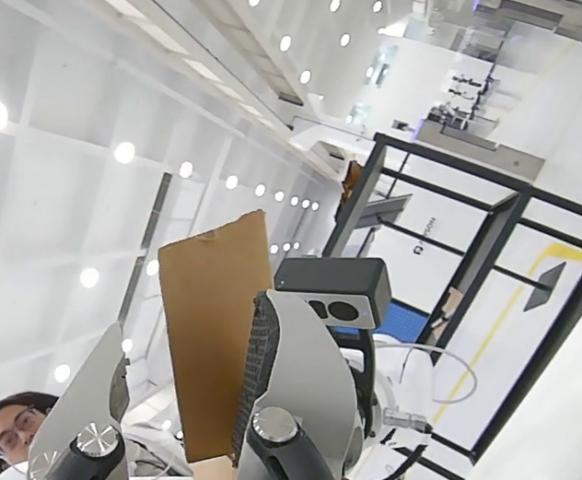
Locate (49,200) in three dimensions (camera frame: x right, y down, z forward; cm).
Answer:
(-223.5, -38.3, 383.8)

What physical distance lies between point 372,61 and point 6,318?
5.383 metres

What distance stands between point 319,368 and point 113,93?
4.739 meters

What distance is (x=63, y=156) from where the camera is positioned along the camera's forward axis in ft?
12.720

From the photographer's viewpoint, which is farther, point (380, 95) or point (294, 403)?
point (380, 95)

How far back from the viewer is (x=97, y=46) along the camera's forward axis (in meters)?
3.979

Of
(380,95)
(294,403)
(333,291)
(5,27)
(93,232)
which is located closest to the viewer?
(294,403)

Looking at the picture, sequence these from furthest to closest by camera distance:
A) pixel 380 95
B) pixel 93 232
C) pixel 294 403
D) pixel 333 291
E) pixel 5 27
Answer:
pixel 380 95 → pixel 93 232 → pixel 5 27 → pixel 333 291 → pixel 294 403

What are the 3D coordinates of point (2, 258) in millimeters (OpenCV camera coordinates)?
(-2528, 128, 3489)

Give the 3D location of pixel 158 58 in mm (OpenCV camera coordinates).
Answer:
(-1388, -1834, 4693)

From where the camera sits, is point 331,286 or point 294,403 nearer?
point 294,403

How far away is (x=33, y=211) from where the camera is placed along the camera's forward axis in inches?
146.02

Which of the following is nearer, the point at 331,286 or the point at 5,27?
the point at 331,286

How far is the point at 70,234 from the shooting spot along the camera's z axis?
4142 mm

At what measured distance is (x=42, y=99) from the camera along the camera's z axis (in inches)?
141.30

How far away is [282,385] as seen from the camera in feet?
0.319

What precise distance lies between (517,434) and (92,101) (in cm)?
433.9

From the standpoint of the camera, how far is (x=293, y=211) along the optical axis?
7029 mm

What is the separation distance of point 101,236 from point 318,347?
4.870 meters

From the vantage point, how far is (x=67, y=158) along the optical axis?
154.36 inches

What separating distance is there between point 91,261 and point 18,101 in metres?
1.693

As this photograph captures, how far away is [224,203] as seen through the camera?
20.922 feet

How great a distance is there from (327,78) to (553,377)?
248.11 inches
